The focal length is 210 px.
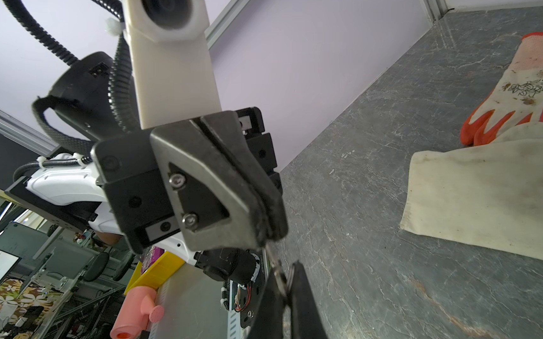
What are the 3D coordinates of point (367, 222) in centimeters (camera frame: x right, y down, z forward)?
(17.3, 8.7, 37.6)

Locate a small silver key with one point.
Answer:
[275, 263]

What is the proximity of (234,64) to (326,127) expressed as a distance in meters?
0.33

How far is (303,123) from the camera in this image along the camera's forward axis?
670 mm

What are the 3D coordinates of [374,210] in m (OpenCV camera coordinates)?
(0.187, 0.068, 0.377)

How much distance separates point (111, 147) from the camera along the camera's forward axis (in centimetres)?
10.9

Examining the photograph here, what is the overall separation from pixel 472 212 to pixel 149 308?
0.91 meters

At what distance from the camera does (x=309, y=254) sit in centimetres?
43.5

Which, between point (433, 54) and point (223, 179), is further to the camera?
point (433, 54)

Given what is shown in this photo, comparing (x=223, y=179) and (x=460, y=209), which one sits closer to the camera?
(x=223, y=179)

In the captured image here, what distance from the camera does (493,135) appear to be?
0.28 m

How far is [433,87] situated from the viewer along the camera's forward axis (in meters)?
0.42

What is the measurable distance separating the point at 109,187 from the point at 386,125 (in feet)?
1.64

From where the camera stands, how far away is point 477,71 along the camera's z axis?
366 millimetres

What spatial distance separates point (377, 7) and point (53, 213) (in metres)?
0.80

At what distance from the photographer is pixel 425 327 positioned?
25.3cm

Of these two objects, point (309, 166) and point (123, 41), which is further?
point (309, 166)

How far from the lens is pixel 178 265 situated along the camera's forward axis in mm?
824
